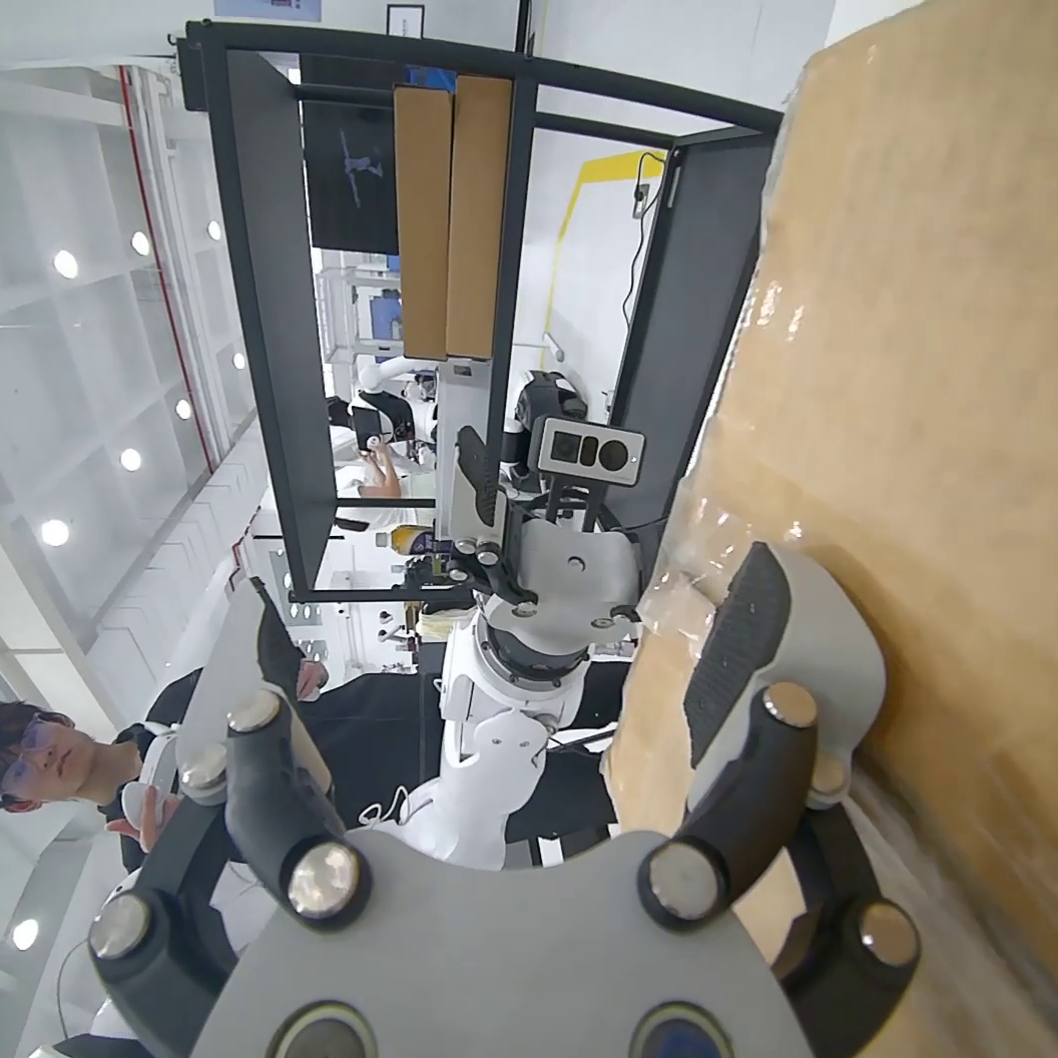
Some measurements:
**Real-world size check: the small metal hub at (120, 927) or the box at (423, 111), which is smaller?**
The small metal hub

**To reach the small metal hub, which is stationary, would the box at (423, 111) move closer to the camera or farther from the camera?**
Closer

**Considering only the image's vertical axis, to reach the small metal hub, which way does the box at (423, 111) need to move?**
Down

